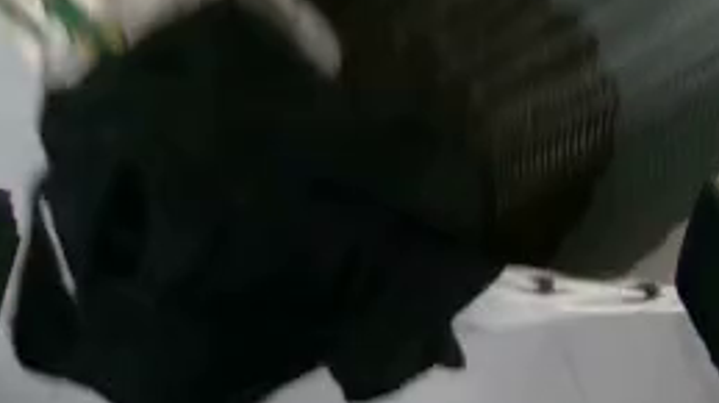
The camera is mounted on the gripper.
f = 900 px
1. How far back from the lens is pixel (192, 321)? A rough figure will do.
0.33 metres
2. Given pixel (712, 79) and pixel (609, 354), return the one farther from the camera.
pixel (609, 354)
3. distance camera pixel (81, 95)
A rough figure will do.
0.30 metres
